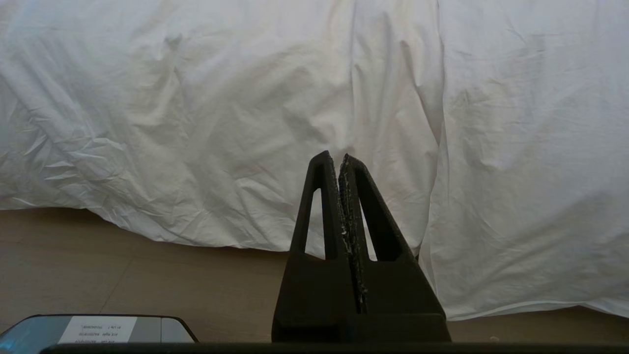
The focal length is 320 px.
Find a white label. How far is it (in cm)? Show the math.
Pixel: (99, 330)
Endpoints: (65, 329), (132, 329)
Apparent span = 132 − 65 = 67 px
True span ≈ 9.6 cm
Depth = focal length × true span ÷ apparent span = 320 × 9.6 ÷ 67 = 45.9 cm
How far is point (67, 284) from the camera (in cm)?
77.9
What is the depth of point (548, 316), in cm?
65.7
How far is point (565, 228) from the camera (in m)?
0.406
